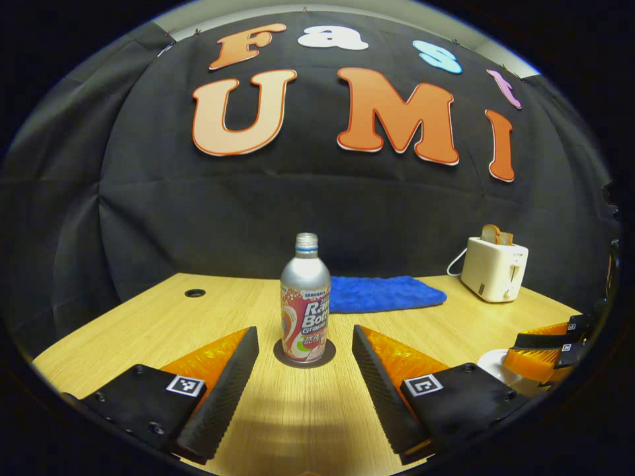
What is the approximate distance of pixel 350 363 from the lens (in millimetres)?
250

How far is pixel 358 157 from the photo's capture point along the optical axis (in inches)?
19.06

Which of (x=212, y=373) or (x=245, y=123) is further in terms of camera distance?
(x=245, y=123)

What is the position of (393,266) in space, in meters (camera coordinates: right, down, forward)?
(0.219, 0.092, 0.578)

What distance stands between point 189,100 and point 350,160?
0.507m

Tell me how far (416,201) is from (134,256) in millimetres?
856

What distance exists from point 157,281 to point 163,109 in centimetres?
61.3

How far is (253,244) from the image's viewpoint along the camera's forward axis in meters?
0.531

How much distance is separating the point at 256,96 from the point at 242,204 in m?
0.337

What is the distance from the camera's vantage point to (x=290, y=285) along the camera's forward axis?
0.227 meters

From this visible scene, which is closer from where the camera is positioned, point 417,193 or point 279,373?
point 279,373

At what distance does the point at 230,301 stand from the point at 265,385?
0.869 ft

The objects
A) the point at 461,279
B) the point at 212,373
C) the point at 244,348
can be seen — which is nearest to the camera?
the point at 212,373

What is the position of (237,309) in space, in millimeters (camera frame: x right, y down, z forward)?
(-165, 168, 393)

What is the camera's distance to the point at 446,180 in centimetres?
52.6

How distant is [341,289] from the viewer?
19.59 inches

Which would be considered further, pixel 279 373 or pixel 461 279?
pixel 461 279

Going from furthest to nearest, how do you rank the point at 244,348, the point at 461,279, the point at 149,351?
1. the point at 461,279
2. the point at 149,351
3. the point at 244,348

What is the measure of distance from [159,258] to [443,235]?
87.0 cm

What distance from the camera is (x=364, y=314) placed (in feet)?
1.336

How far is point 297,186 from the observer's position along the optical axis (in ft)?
1.624

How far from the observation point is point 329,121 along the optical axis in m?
0.454

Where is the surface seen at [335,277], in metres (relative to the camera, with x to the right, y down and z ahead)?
(0.050, 0.122, 0.560)
